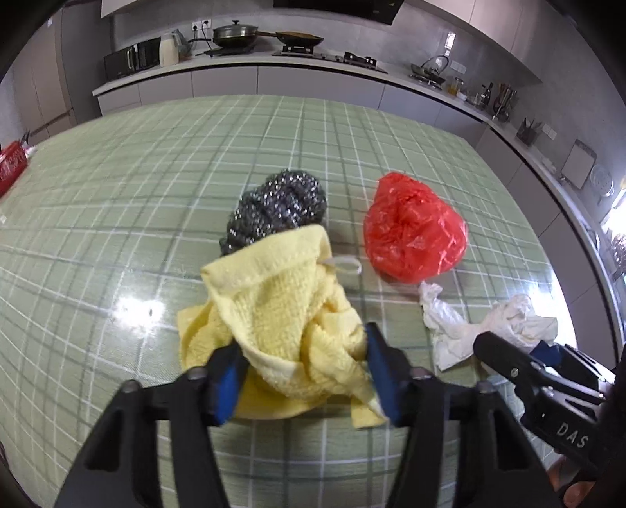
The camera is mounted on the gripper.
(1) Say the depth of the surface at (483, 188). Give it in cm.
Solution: 28.3
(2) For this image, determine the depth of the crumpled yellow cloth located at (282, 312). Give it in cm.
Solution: 9.4
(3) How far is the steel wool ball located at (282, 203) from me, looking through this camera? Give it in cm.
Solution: 14.0
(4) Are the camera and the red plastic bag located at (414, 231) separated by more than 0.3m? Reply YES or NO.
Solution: NO
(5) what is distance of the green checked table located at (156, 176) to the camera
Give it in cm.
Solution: 20.5
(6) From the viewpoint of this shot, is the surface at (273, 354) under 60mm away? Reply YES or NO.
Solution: NO
